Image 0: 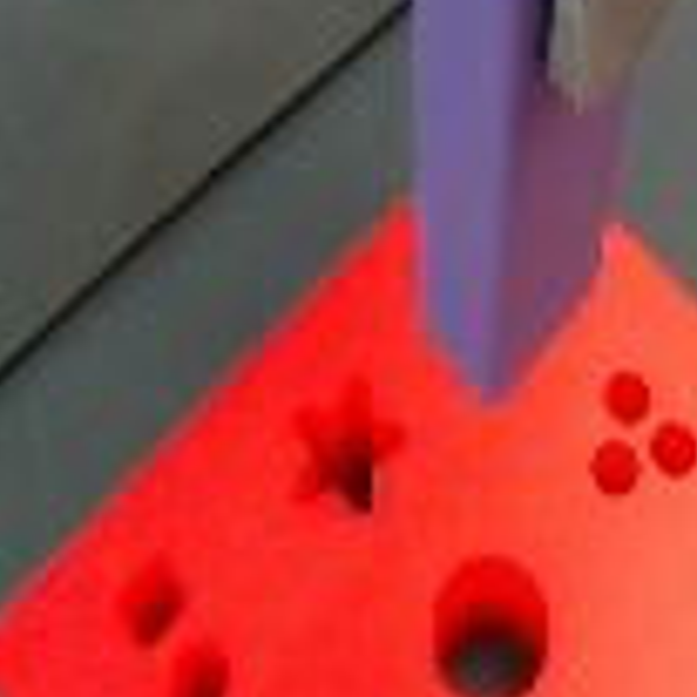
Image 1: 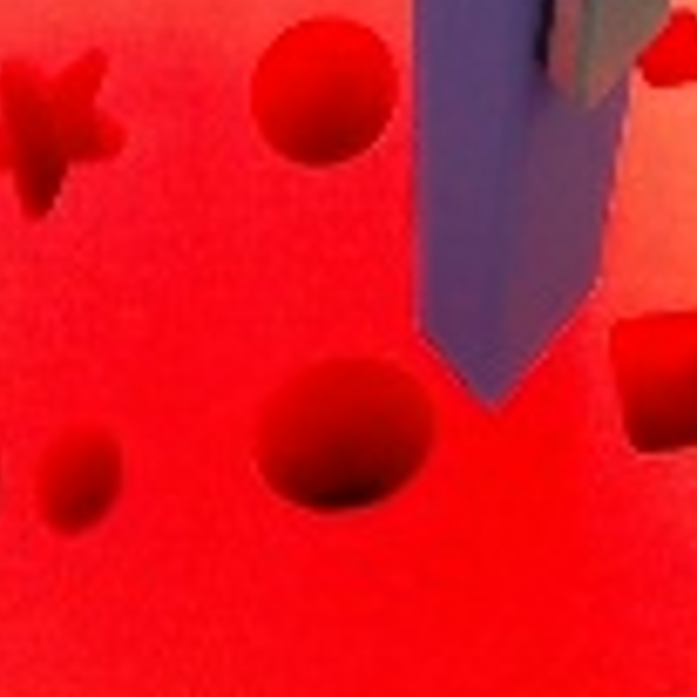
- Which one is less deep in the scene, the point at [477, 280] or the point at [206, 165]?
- The point at [477, 280] is the nearer one.
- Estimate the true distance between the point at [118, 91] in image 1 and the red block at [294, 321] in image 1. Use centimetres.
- Around 6.6cm.
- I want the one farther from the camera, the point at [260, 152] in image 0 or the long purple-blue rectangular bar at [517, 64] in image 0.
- My answer is the point at [260, 152] in image 0.
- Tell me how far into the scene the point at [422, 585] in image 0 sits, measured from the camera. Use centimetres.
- Depth: 33.4cm.
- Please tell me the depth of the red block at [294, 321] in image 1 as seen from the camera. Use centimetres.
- Estimated at 23.1cm.
